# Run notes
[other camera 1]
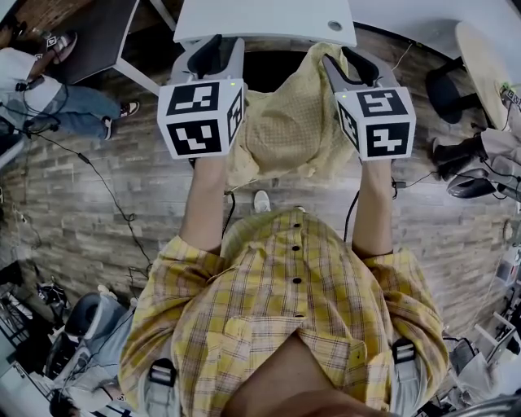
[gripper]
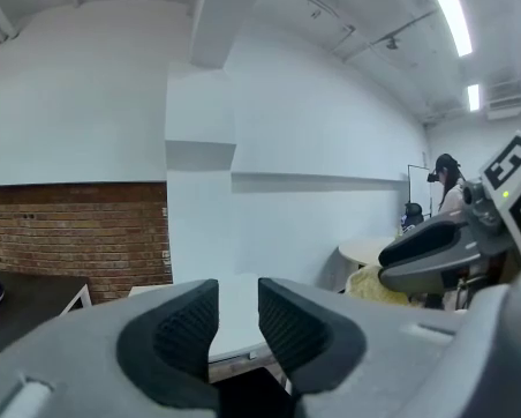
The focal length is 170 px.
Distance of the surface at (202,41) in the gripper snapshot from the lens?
About 0.65 m
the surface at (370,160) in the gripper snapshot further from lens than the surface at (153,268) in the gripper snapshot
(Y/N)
Y
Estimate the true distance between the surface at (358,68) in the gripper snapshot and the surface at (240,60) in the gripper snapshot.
About 1.99 m
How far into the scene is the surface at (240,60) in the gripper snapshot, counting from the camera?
About 1.15 m
